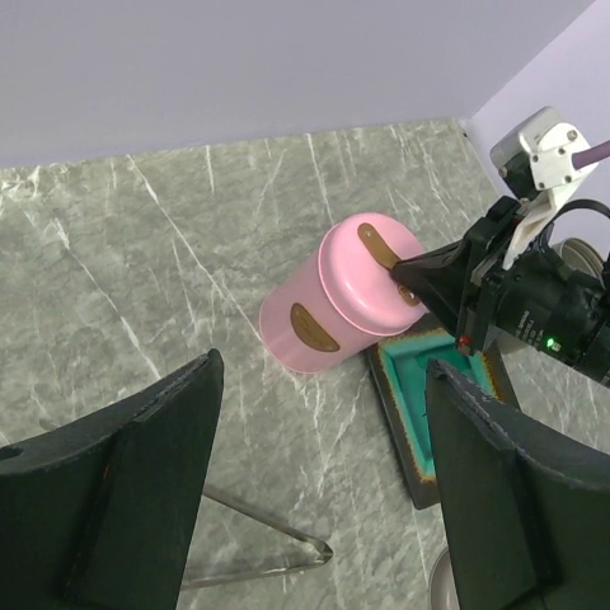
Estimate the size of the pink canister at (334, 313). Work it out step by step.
Physical size ≈ 18.6 cm
Edges: (283, 365), (413, 235)
Size in pixels = sqrt((413 - 283)^2 + (365 - 235)^2) = 184 px
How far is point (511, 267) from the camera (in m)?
0.30
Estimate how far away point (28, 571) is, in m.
0.06
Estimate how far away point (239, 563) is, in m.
0.43
